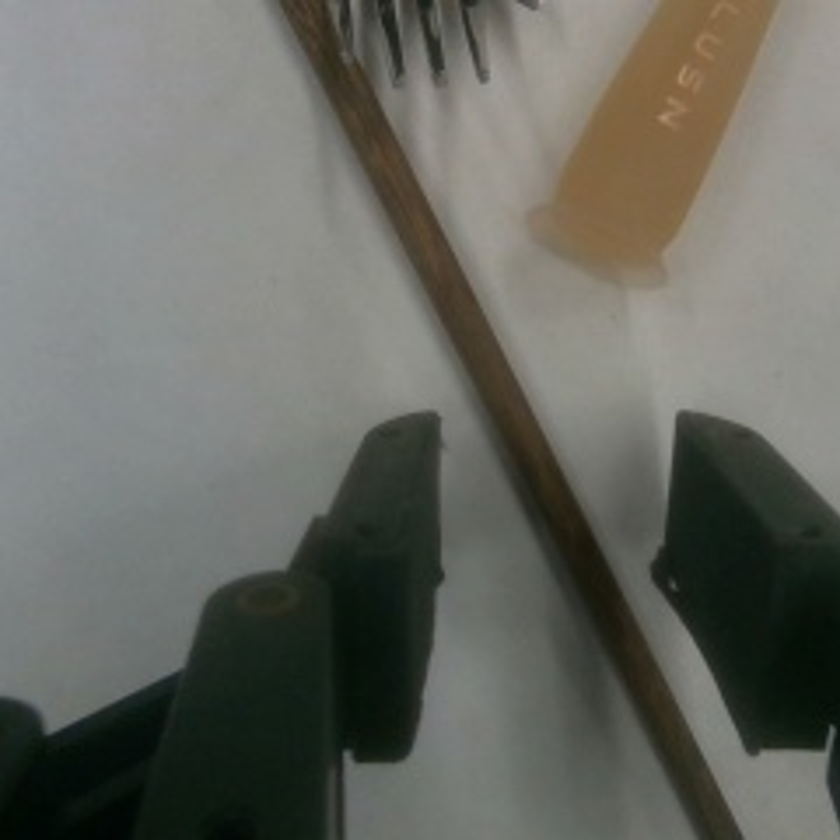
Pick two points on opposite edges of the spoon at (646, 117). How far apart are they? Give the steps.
Physical size ≈ 1.7 cm
Edges: (604, 98), (715, 150)
Size in pixels = √((715 - 604)² + (150 - 98)²) = 123 px
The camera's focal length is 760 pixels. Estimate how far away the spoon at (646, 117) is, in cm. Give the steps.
Depth = focal length × physical size / size in pixels = 760 × 1.7 / 123 = 10.5 cm
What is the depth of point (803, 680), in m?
0.072
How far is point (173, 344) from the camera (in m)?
0.112
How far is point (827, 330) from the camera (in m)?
0.118
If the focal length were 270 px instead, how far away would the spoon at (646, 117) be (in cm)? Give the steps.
Depth = focal length × physical size / size in pixels = 270 × 1.7 / 123 = 3.7 cm
